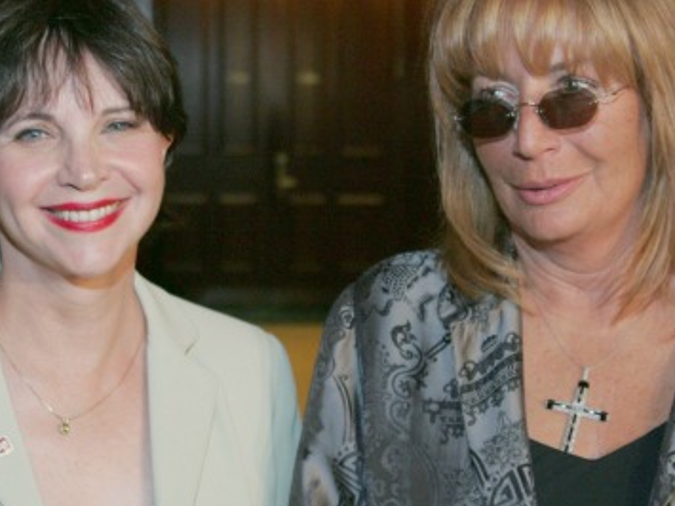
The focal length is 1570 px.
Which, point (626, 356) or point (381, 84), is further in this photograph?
point (381, 84)

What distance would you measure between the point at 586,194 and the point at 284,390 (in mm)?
545

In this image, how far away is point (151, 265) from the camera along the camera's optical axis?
413 centimetres

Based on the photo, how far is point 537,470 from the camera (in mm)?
1871

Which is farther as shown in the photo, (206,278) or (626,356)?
(206,278)

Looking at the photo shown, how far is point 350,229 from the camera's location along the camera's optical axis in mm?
13831

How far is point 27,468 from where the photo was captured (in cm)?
195

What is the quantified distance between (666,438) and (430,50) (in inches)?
23.1

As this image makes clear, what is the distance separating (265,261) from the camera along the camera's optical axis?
13737mm

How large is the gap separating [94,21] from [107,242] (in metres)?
0.28

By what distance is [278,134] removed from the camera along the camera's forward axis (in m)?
13.8

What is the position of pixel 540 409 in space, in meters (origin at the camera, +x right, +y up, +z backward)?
(0.25, -0.19, -1.93)

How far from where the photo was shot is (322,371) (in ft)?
6.47

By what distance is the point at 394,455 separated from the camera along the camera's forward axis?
6.24 feet

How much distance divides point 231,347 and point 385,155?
38.5 feet

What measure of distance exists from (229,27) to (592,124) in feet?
39.4

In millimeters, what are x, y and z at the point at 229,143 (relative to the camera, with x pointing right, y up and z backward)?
(-944, 950, -13711)

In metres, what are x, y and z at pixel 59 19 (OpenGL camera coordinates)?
(-0.35, 0.30, -2.01)

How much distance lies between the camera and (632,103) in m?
1.94

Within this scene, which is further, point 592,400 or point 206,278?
point 206,278

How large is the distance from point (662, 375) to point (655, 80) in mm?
361
